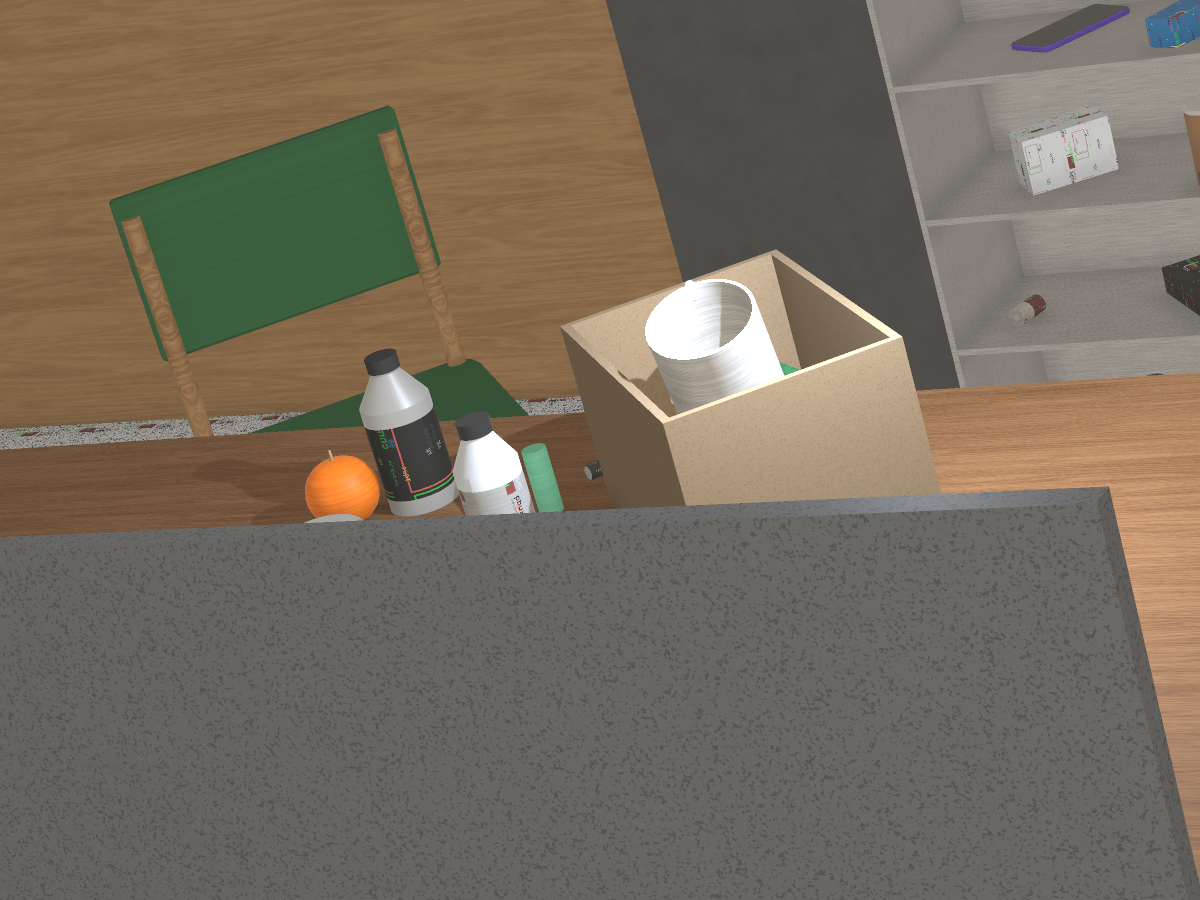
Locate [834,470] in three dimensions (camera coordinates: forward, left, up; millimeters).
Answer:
(2439, -182, -16)

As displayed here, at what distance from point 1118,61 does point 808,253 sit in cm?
113.8

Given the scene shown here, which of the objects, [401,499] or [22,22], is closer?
[401,499]

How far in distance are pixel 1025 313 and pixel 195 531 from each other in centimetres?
249.1

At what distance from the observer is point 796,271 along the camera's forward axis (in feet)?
8.630

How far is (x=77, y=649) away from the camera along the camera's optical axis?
2017mm

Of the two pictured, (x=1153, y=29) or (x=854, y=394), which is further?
(x=1153, y=29)

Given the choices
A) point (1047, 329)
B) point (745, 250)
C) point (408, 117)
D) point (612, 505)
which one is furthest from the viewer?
point (408, 117)

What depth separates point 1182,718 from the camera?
210.8 cm

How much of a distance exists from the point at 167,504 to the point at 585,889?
3.962ft

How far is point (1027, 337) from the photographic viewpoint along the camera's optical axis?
13.936 ft

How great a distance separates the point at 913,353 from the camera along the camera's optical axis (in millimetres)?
5048

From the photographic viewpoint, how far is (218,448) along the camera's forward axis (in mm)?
3138

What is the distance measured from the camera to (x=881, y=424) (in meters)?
2.439

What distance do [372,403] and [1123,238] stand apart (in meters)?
1.845

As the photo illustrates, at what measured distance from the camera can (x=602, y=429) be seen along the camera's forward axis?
2641 millimetres

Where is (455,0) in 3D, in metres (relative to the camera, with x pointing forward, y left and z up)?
(5.403, 0.248, 0.773)
